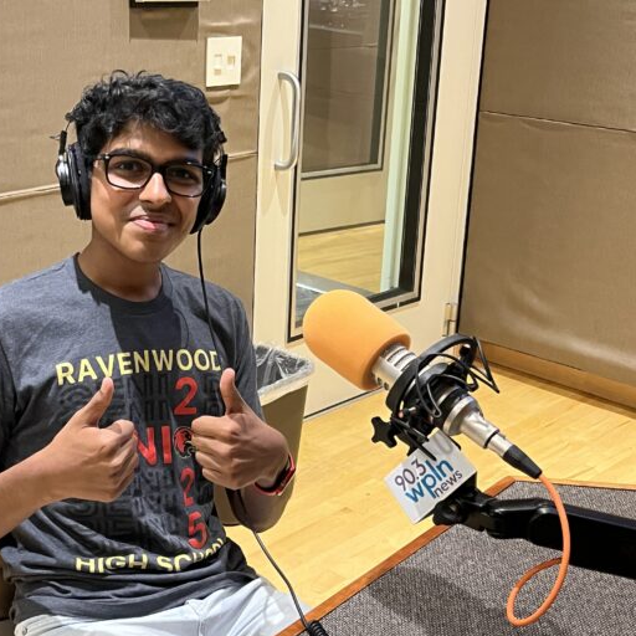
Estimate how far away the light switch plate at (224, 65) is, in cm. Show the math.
Edges: (223, 36), (223, 87)
Physical size across the view ≈ 13.7 cm
Size in the image = 87 - 36 = 51 px
Focal length ≈ 990 px
Depth = focal length · physical size / size in the image = 990 · 13.7 / 51 = 265.9 cm
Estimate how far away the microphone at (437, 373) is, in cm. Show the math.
Edges: (311, 304), (540, 476)
Physical size across the view ≈ 26.9 cm
Size in the image = √((540 - 311)² + (476 - 304)²) = 286 px
Depth = focal length · physical size / size in the image = 990 · 26.9 / 286 = 93.1 cm
